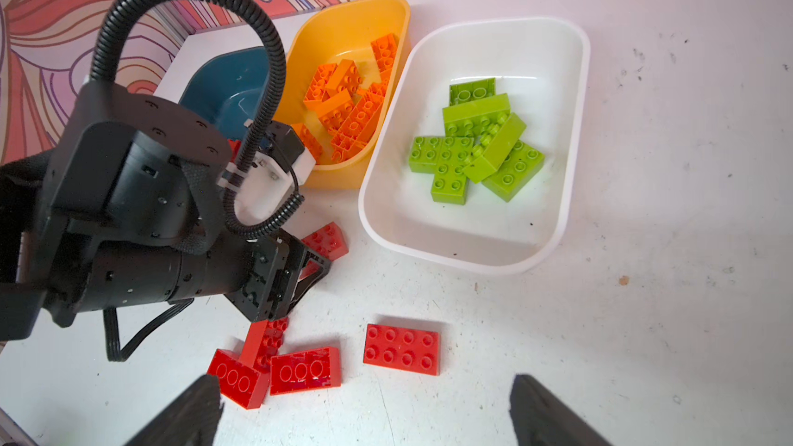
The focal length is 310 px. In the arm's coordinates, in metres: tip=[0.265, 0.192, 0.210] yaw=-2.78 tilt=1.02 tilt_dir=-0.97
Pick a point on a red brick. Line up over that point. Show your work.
Red brick: pixel (401, 349)
Spot straight below the gripper: (444, 394)
Error right in the picture ≈ -0.029 m
Error up in the picture ≈ 0.033 m
Picture right, in the arm's axes = (cos(yaw), sin(yaw)) = (cos(-2.78), sin(-2.78)) = (-0.935, -0.354)
Picture up, in the arm's axes = (-sin(yaw), cos(yaw)) = (0.354, -0.935)
Move = error right · picture right + error up · picture up = -0.029 · (-0.935, -0.354) + 0.033 · (0.354, -0.935) = (0.039, -0.021) m
Goal = tip + move = (0.265, 0.192) + (0.039, -0.021) = (0.304, 0.171) m
Distance to move = √(0.039² + (-0.021)²) = 0.044 m
Lined up already (within 0.02 m)? 0.044 ≥ 0.02, so no
